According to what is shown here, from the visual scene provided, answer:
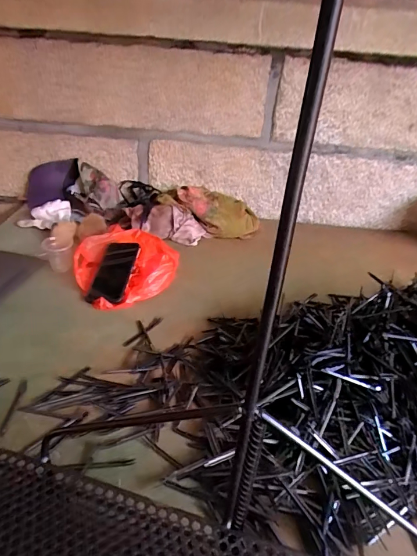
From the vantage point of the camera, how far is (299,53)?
95.9cm

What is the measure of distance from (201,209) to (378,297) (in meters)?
0.52

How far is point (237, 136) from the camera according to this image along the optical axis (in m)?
1.08

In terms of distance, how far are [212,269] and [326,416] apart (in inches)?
18.18

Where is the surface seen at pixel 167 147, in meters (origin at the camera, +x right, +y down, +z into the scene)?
(-0.113, -0.361, 1.088)

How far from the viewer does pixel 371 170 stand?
109.1 centimetres

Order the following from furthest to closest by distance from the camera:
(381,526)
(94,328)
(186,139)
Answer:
1. (186,139)
2. (94,328)
3. (381,526)

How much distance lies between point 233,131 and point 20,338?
2.463 ft

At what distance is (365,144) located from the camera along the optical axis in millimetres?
1068

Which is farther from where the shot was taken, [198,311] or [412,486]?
[198,311]

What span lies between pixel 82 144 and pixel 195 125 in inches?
12.13

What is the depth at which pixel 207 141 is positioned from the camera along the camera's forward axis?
108.2cm

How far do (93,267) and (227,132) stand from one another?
1.751 ft

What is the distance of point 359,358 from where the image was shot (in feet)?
1.90

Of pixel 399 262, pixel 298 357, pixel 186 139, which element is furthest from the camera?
pixel 186 139

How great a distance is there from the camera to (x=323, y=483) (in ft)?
1.61

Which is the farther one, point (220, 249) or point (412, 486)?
point (220, 249)

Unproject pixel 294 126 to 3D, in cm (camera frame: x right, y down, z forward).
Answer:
(23.1, -40.5, 105.5)

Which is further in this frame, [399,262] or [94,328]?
[399,262]

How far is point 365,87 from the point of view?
1.00 meters

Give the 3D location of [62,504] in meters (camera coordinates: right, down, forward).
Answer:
(-0.144, 0.223, 0.390)

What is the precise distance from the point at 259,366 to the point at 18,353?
51.5 cm

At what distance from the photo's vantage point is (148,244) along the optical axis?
2.878ft
